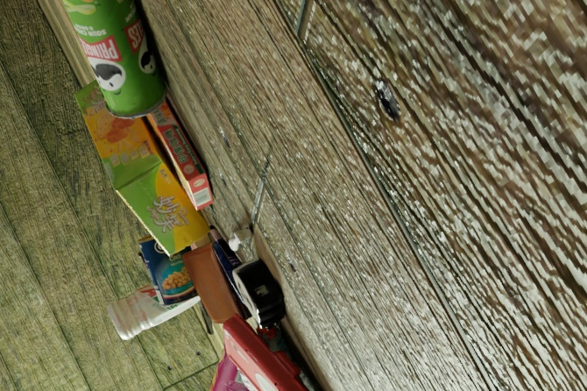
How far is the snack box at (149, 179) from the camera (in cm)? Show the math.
Edge pixels: (87, 84), (185, 248)
True span ≈ 25.2 cm
Span in pixels = √((185 − 87)² + (248 − 84)²) = 191 px
Focal length ≈ 800 px
Distance = focal length × true span / span in pixels = 800 × 25.2 / 191 = 105.5 cm
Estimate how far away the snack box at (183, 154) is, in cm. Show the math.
Edge pixels: (156, 108), (209, 206)
True span ≈ 13.4 cm
Span in pixels = √((209 − 156)² + (206 − 108)²) = 111 px
Distance = focal length × true span / span in pixels = 800 × 13.4 / 111 = 96.6 cm
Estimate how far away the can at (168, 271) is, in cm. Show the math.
Edge pixels: (149, 238), (175, 304)
True span ≈ 11.0 cm
Span in pixels = √((175 − 149)² + (304 − 238)²) = 71 px
Distance = focal length × true span / span in pixels = 800 × 11.0 / 71 = 123.9 cm
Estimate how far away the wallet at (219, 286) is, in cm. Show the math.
Edge pixels: (201, 245), (224, 322)
True span ≈ 11.7 cm
Span in pixels = √((224 − 201)² + (322 − 245)²) = 80 px
Distance = focal length × true span / span in pixels = 800 × 11.7 / 80 = 117.0 cm
